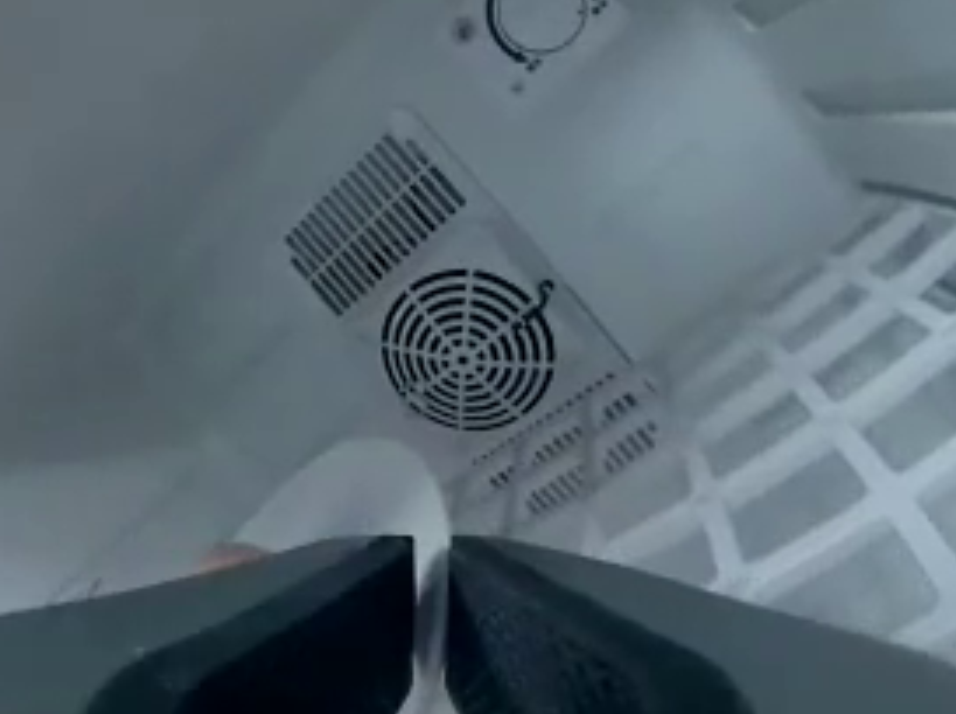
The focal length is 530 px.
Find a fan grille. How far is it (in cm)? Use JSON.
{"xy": [460, 341], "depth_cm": 24.5}
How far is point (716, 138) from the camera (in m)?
0.195
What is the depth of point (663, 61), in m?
0.194
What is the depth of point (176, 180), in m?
0.203
